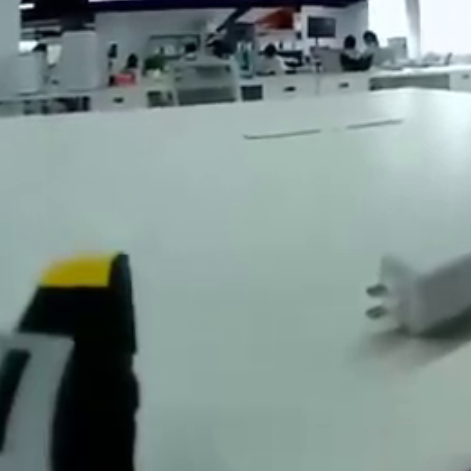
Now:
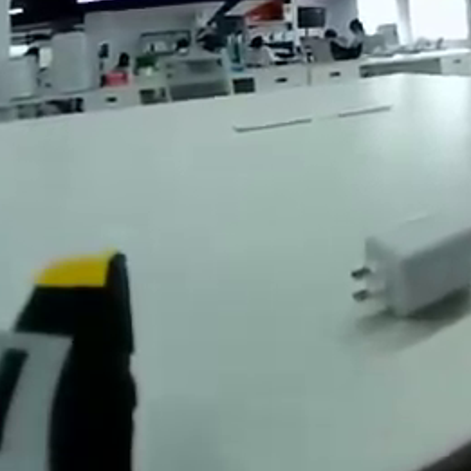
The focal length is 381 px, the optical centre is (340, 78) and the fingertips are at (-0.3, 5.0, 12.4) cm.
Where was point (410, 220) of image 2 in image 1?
[427, 237]
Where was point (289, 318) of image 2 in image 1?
[298, 332]
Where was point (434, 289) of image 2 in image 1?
[448, 307]
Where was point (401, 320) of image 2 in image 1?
[414, 338]
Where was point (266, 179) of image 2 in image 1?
[274, 189]
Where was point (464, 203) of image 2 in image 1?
out of view
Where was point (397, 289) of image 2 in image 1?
[412, 307]
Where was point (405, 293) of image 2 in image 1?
[419, 310]
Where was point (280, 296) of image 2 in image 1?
[288, 310]
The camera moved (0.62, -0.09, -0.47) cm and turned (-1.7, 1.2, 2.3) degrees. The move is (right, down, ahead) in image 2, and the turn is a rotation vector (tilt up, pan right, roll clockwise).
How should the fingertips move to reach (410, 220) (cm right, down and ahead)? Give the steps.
Match in image 1: (427, 237)
Lens distortion: too large to triangulate
Depth by eye ≈ 17.7 cm
Right of the camera ≈ 3.5 cm
Down from the camera ≈ 7.0 cm
Offset = (right, down, depth) − fingertips = (3.5, 7.0, 17.7) − (-0.3, 5.0, 12.4) = (3.8, 2.0, 5.3) cm
Between the fingers? no
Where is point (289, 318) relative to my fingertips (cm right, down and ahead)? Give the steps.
Match in image 1: (298, 332)
Lens distortion: too large to triangulate
Depth by eye ≈ 15.5 cm
Right of the camera ≈ -2.5 cm
Down from the camera ≈ 11.5 cm
Offset = (right, down, depth) − fingertips = (-2.5, 11.5, 15.5) − (-0.3, 5.0, 12.4) = (-2.2, 6.5, 3.1) cm
Between the fingers? no
